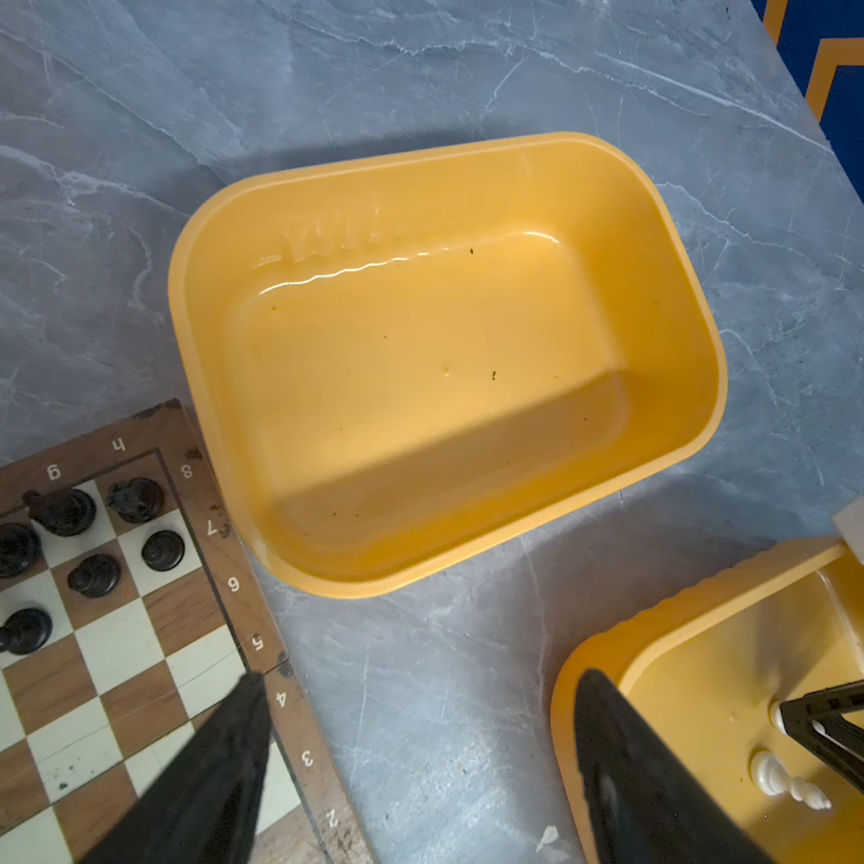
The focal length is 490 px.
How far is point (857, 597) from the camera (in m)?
0.304
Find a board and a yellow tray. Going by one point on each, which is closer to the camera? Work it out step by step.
Board: pixel (17, 763), depth ~ 18.1 cm
Yellow tray: pixel (449, 340), depth ~ 27.6 cm
Depths: 18.1 < 27.6
Closer: board
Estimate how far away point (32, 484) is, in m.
0.200
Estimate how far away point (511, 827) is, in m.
0.237
